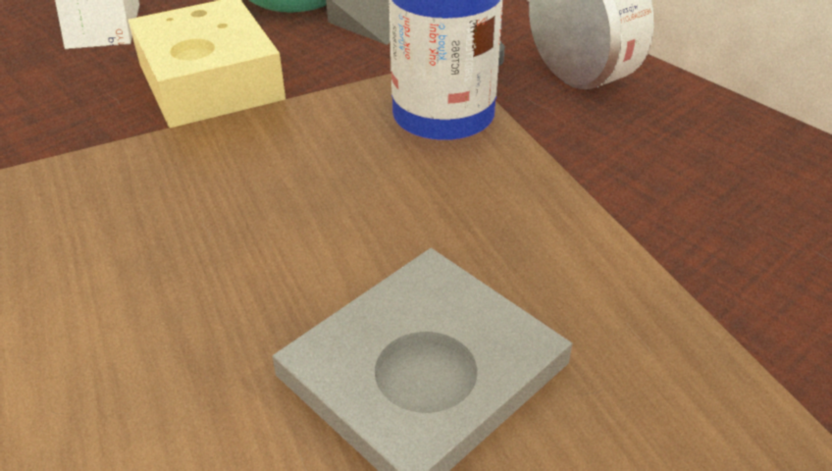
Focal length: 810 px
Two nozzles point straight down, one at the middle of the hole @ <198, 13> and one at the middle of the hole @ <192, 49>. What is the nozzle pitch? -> about 49 millimeters
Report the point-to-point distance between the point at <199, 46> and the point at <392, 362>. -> about 276 millimeters
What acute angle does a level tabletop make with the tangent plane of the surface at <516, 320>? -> about 0°
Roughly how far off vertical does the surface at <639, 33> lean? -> about 9°
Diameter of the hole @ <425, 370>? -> about 43 millimeters
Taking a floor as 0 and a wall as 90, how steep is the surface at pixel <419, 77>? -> about 90°
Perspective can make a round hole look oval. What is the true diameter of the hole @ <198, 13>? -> about 11 millimeters
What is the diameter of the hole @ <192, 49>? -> about 28 millimeters
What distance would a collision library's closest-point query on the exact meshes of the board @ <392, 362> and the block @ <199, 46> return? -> about 184 millimeters
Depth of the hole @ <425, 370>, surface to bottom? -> about 8 millimeters
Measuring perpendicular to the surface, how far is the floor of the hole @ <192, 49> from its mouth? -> about 7 millimeters
